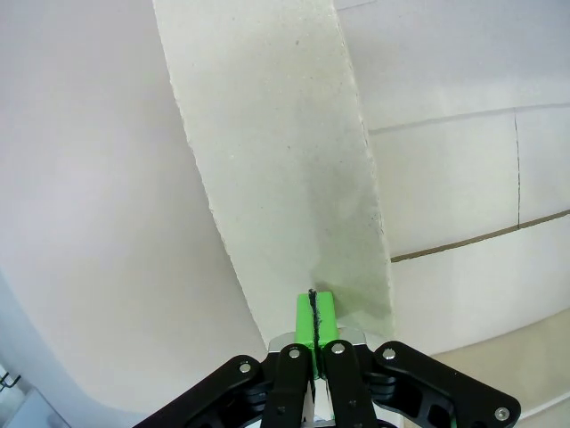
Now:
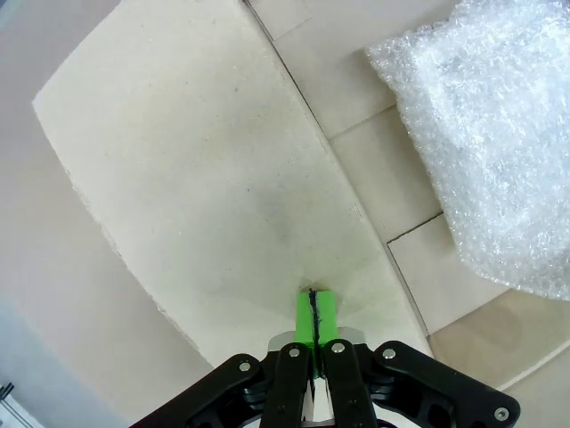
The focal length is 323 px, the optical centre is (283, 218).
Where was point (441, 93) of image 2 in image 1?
moved
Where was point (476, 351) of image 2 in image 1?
hidden
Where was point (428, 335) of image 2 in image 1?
hidden
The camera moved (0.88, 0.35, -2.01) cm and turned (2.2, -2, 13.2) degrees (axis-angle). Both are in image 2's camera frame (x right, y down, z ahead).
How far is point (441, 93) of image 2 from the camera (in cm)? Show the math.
Match in image 1: it moved, so can't triangulate
Depth ≈ 20.3 cm
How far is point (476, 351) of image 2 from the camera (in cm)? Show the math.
Match in image 1: hidden, so can't triangulate
Depth ≈ 24.3 cm
